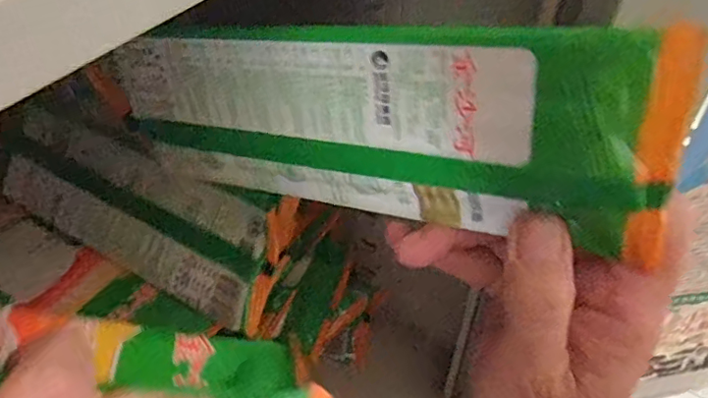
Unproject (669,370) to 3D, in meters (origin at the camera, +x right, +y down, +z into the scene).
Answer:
(0.241, 0.131, 0.422)

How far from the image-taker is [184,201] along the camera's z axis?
311mm

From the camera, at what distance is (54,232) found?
0.340 meters

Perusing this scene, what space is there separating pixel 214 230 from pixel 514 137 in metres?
0.189

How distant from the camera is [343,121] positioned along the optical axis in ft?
0.638

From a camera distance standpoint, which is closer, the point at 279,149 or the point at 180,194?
the point at 279,149

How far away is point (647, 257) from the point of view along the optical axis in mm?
176

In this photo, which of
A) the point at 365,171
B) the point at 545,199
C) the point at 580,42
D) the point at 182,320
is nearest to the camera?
the point at 580,42

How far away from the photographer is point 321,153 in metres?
0.208

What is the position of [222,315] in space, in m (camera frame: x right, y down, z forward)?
(-0.072, 0.064, 0.299)

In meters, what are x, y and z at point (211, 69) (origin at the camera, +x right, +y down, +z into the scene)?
(-0.056, -0.051, 0.212)

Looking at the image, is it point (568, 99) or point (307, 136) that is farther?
point (307, 136)

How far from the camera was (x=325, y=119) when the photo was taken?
19.8 cm

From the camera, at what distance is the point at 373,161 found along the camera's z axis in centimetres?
19.8

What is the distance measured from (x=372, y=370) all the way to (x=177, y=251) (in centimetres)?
22.8

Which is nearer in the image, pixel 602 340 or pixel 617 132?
pixel 617 132

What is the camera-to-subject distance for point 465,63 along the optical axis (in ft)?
0.535

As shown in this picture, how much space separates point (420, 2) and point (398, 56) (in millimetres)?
121

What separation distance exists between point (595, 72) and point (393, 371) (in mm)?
368

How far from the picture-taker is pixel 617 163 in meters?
0.157

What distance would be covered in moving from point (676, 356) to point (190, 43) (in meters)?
0.408

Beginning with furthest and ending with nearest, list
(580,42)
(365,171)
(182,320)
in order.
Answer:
1. (182,320)
2. (365,171)
3. (580,42)

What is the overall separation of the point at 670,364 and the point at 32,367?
43.8 cm
